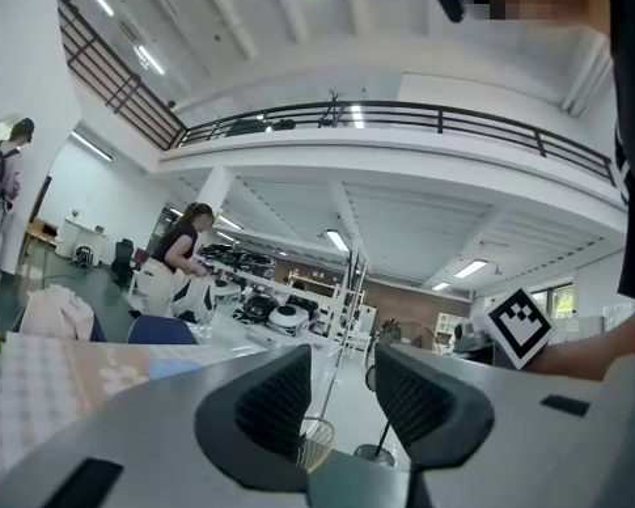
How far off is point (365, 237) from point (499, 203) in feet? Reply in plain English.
About 9.0 feet.
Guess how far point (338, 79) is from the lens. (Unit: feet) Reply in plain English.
Estimated at 12.5 feet.
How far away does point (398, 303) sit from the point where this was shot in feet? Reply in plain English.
Depth: 17.4 feet.
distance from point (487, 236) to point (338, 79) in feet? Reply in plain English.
Somewhere around 15.6 feet.
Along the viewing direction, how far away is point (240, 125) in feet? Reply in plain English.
It's about 10.4 feet away.
